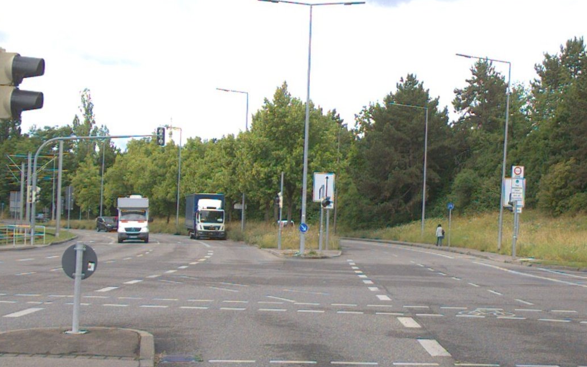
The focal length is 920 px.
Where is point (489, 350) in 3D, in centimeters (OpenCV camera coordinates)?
(243, 198, 1123)

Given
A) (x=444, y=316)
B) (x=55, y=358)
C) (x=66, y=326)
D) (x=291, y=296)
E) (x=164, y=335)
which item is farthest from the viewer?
(x=291, y=296)

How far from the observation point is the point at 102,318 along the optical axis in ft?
46.3

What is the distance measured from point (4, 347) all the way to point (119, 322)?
10.8 ft

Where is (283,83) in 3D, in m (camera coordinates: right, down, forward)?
(-0.67, -6.58, 63.89)

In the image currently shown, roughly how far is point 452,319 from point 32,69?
350 inches

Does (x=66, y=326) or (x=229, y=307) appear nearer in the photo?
(x=66, y=326)

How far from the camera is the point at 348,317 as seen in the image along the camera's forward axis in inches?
591

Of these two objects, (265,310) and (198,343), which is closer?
(198,343)

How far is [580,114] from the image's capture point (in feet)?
229

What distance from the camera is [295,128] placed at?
6216 centimetres

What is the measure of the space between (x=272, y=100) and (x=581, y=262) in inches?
1208

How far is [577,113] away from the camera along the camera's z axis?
69420mm

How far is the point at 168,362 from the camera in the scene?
10039 millimetres

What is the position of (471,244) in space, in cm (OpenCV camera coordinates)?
(1261, 408, 6429)

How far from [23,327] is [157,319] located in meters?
2.10

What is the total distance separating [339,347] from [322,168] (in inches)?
1990

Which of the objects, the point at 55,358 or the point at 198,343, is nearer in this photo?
the point at 55,358

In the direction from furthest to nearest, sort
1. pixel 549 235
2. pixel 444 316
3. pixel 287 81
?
1. pixel 287 81
2. pixel 549 235
3. pixel 444 316

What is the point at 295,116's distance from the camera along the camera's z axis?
62.1 metres

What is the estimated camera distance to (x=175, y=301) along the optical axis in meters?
17.5

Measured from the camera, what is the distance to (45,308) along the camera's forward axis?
16.0 m

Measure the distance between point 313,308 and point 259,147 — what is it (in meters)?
45.0
